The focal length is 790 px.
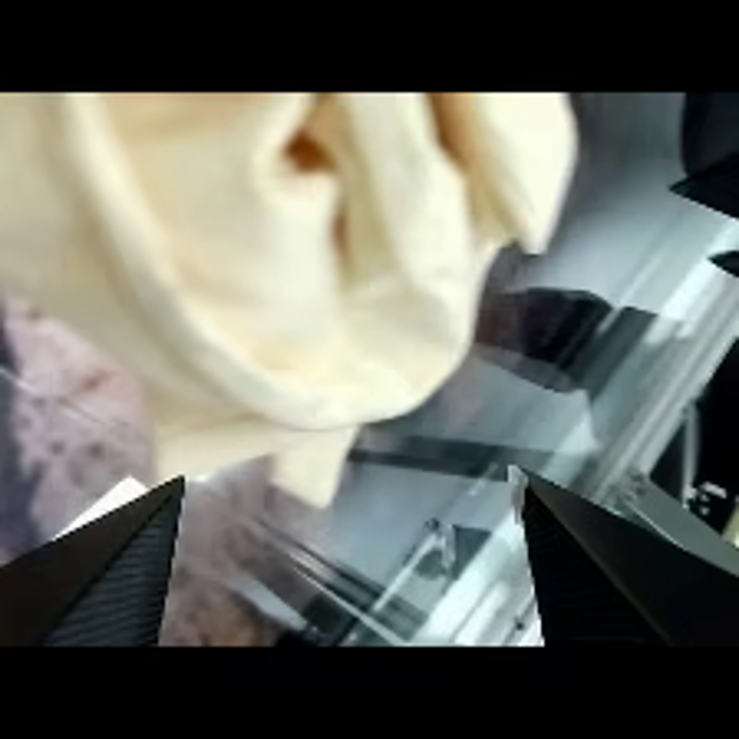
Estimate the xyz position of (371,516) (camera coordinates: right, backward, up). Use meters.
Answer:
(0.013, -0.396, -0.067)

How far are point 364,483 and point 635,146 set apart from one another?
0.276 m

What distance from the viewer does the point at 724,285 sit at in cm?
70.5

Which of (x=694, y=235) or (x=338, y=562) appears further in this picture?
(x=694, y=235)

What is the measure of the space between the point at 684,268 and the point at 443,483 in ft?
1.013

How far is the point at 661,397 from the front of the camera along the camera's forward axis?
647mm

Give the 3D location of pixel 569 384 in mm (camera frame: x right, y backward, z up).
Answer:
(148, -523, -1)

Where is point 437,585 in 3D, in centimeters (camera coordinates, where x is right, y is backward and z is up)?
(5.4, -46.3, -11.9)

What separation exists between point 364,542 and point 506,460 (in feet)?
0.428

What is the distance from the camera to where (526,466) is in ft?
1.665

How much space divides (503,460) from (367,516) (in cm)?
12.6

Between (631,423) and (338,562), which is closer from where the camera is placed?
(338,562)

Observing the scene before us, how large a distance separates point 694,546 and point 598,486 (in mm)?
78

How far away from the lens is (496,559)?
0.509 m

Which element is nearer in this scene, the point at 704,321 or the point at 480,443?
the point at 480,443

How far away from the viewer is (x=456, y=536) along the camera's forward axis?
0.466 metres

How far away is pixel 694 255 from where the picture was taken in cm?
62.4

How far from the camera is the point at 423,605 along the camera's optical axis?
1.504 feet

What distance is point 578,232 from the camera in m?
0.471

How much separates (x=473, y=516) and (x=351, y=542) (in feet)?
0.370

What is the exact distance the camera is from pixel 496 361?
44.9 centimetres
